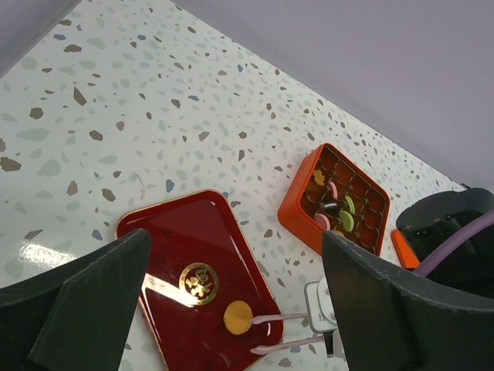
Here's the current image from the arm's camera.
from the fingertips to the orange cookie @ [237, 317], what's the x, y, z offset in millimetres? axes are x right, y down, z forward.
(-11, 149, 254)
